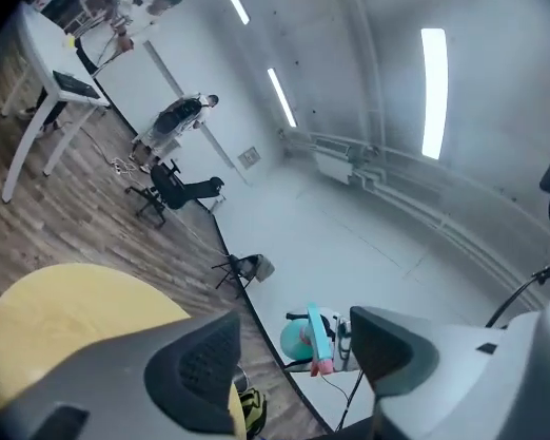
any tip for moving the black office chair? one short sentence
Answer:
Push it slowly by the backrest and keep its base clear of the cables on the floor.
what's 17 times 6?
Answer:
It's 102
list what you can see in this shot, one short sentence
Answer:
Gripper jaws, a round yellow surface, a teal and pink object, a black office chair, a folding chair with something on it, a white table, people and ceiling lights.
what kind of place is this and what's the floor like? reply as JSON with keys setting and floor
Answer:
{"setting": "indoor room with white walls", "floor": "wood-look planks"}
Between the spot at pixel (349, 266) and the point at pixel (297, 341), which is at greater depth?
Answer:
spot at pixel (349, 266)
